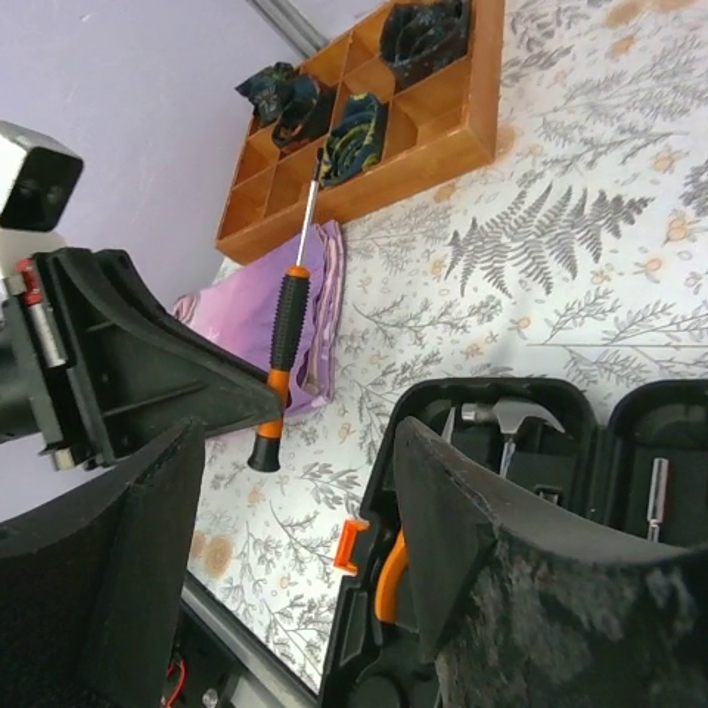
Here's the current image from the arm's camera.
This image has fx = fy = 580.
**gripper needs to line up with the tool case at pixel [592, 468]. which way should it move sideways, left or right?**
right

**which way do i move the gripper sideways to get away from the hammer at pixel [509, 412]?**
left

